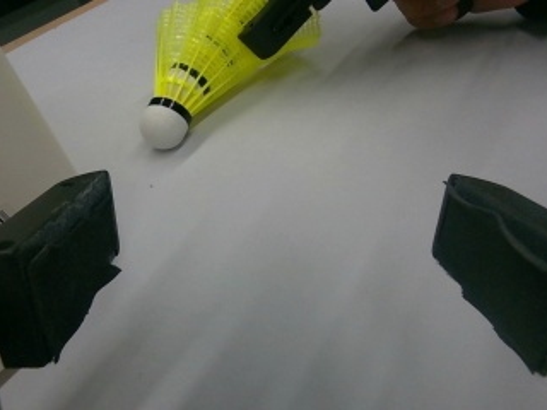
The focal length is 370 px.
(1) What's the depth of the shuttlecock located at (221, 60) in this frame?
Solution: 0.228m
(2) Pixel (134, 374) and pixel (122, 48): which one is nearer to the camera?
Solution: Pixel (134, 374)
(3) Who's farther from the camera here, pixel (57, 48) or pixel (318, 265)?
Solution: Pixel (57, 48)
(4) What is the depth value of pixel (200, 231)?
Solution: 0.175m
